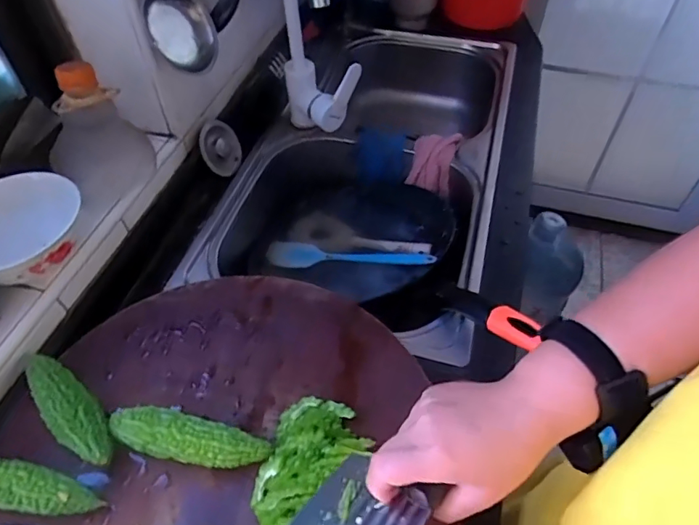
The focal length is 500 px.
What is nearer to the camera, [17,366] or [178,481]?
[178,481]

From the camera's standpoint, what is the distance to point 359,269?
807mm

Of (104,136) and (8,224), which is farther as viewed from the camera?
(104,136)

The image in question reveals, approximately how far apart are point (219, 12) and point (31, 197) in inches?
13.97

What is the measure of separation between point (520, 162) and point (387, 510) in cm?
140.0

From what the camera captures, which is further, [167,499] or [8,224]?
[8,224]

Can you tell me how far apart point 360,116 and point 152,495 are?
32.95 inches

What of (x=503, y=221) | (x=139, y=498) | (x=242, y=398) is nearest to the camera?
(x=139, y=498)

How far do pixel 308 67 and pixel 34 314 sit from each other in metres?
0.518

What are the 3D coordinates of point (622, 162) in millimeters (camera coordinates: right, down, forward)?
(801, -294, 1469)

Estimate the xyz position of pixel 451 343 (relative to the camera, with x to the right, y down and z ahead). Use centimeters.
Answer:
(12.1, 9.5, 59.2)

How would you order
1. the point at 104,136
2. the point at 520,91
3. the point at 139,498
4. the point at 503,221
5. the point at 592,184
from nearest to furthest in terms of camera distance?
the point at 139,498 → the point at 104,136 → the point at 520,91 → the point at 592,184 → the point at 503,221

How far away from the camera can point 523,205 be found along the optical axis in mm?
1665

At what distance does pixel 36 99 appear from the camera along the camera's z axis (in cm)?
64.9

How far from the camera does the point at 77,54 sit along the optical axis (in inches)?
25.02

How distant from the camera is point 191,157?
0.746 meters

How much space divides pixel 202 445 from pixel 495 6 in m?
1.087

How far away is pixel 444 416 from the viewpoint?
0.339 meters

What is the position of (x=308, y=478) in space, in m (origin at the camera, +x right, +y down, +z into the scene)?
(-0.035, 0.183, 0.427)

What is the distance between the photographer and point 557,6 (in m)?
1.165

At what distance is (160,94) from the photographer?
663 millimetres

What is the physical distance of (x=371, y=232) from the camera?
0.866 metres
